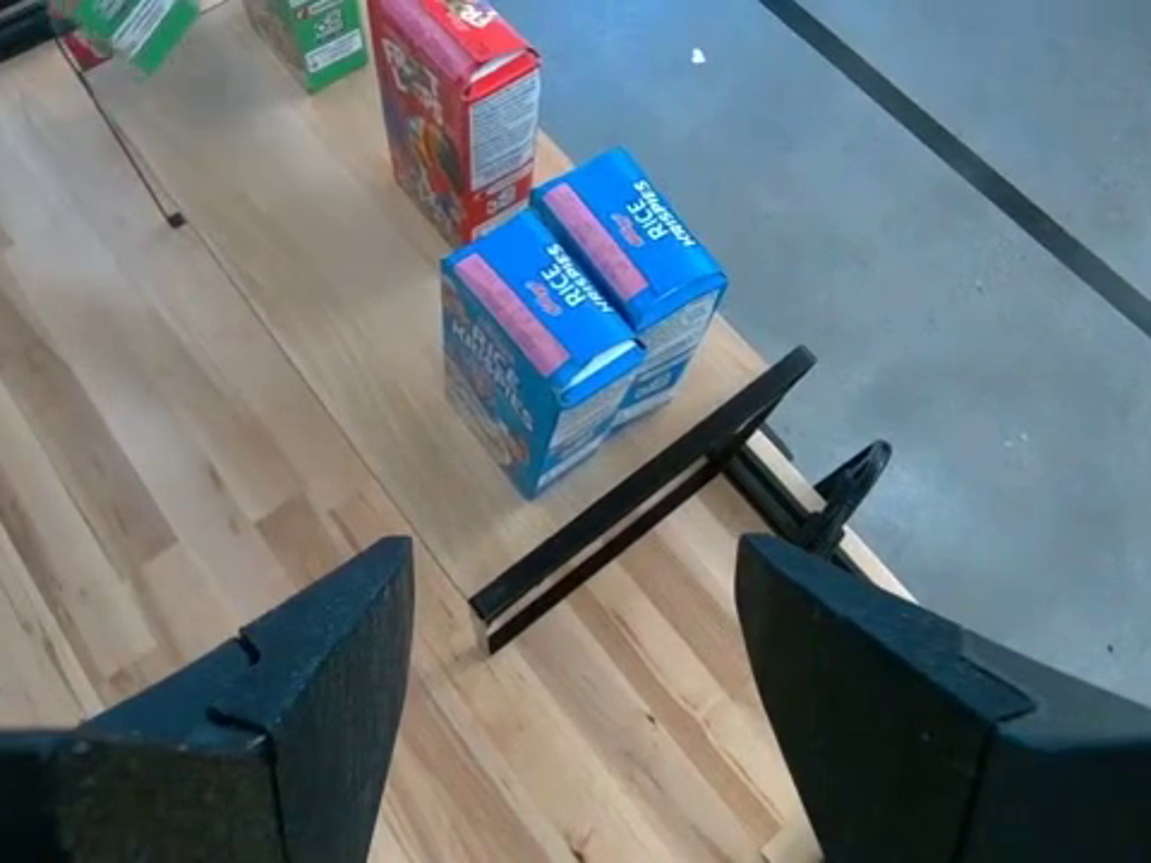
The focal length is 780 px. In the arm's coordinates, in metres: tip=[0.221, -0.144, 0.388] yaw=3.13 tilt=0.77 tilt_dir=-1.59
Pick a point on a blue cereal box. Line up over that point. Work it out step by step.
Blue cereal box: pixel (540, 348)
Spot straight below the gripper: (517, 721)
Gap right in the picture ≈ 0.001 m
Gap up in the picture ≈ 0.105 m
Picture right, in the arm's axes = (cos(yaw), sin(yaw)) = (cos(3.13), sin(3.13)) = (-1.000, 0.012)
Picture up, in the arm's axes = (-sin(yaw), cos(yaw)) = (-0.012, -1.000)
Move = gap right * picture right + gap up * picture up = 0.001 * (-1.000, 0.012) + 0.105 * (-0.012, -1.000) = (-0.002, -0.105) m
Target = tip + move = (0.221, -0.144) + (-0.002, -0.105) = (0.219, -0.249) m
Distance to move = sqrt((-0.002)^2 + (-0.105)^2) = 0.105 m
Lined up to begin with (within 0.02 m)? 0.105 >= 0.02, so no
